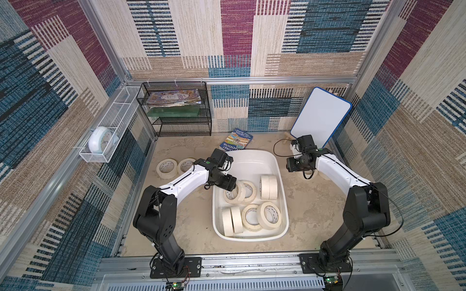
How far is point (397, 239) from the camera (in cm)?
77.2
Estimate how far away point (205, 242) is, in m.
0.816
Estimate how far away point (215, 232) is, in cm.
75.4
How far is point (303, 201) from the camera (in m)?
0.930
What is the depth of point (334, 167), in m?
0.579
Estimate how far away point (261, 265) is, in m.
0.765
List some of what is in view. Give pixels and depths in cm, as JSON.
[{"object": "black wire shelf rack", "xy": [190, 116], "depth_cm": 95.5}]
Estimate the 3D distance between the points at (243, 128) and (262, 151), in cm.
30.0
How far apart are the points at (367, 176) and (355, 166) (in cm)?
10.3
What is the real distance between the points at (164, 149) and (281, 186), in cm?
74.4
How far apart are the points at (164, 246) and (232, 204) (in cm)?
33.3
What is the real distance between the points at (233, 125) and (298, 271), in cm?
86.5
